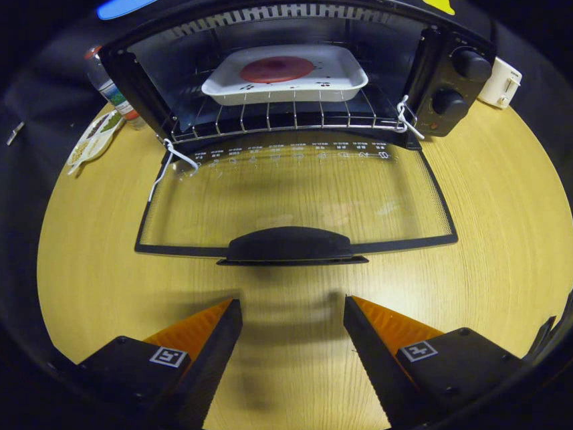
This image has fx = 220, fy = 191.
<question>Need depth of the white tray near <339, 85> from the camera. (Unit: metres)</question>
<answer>About 0.170 m.</answer>
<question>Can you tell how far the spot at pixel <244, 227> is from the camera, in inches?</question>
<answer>About 7.8 in.</answer>
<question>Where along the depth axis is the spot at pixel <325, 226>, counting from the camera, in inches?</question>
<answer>About 7.6 in.</answer>
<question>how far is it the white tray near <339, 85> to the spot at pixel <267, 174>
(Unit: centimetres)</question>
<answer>About 12.5 cm.</answer>
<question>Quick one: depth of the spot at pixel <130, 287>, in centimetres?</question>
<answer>About 19.0 cm.</answer>
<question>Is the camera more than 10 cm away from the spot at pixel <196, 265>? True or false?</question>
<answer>True.</answer>
